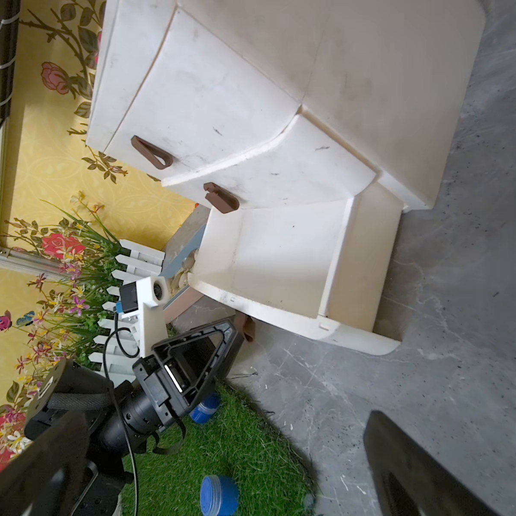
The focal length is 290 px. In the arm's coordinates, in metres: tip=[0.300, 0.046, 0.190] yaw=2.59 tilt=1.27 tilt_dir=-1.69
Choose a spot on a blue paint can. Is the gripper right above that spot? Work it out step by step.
Blue paint can: pixel (218, 491)
Going straight down, the gripper lands at: (452, 447)
Offset right in the image ≈ -0.216 m
Offset up in the image ≈ -0.031 m
Image right, in the arm's axes = (cos(yaw), sin(yaw)) = (cos(2.59), sin(2.59)) = (-0.852, 0.524)
Image up, in the arm's axes = (-sin(yaw), cos(yaw)) = (-0.524, -0.852)
Move = offset right × image right + offset up × image up = -0.216 × (-0.852, 0.524) + (-0.031) × (-0.524, -0.852) = (0.200, -0.087) m
Goal = tip + move = (0.300, 0.046) + (0.200, -0.087) = (0.500, -0.041) m
Length of the move = √(0.200² + (-0.087)²) = 0.218 m
Lined up (within 0.02 m)? 0.218 ≥ 0.02, so no
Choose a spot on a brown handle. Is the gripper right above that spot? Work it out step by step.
Brown handle: pixel (152, 153)
Going straight down, the gripper lands at: (452, 447)
Offset right in the image ≈ -0.073 m
Offset up in the image ≈ 0.192 m
Image right, in the arm's axes = (cos(yaw), sin(yaw)) = (cos(2.59), sin(2.59)) = (-0.852, 0.524)
Image up, in the arm's axes = (-sin(yaw), cos(yaw)) = (-0.524, -0.852)
Move = offset right × image right + offset up × image up = -0.073 × (-0.852, 0.524) + 0.192 × (-0.524, -0.852) = (-0.038, -0.202) m
Goal = tip + move = (0.300, 0.046) + (-0.038, -0.202) = (0.262, -0.156) m
Length of the move = √((-0.038)² + (-0.202)²) = 0.206 m
Lined up (within 0.02 m)? 0.206 ≥ 0.02, so no
